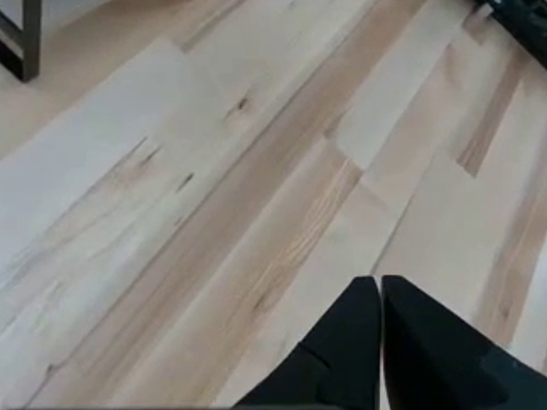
Distance of the spot at pixel x=304, y=316 from the lens? Round it. Answer: 36 cm
Distance of the spot at pixel x=24, y=287 from the lens? Round it. Answer: 30 cm
Distance of the spot at pixel x=112, y=73 from the lens? Round it. Answer: 37 cm
